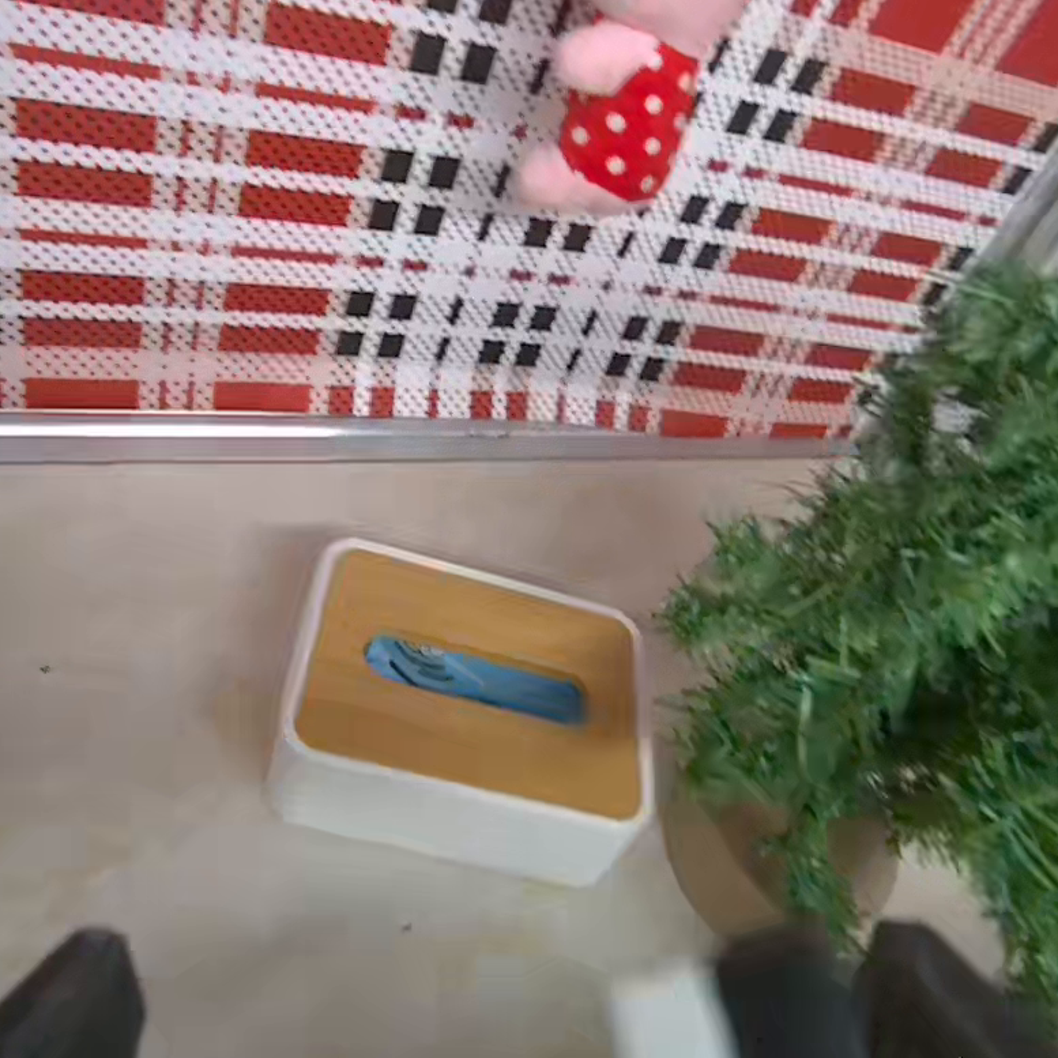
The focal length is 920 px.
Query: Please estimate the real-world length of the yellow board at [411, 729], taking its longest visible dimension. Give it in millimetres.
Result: 167 millimetres
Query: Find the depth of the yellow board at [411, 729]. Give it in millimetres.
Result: 425 millimetres
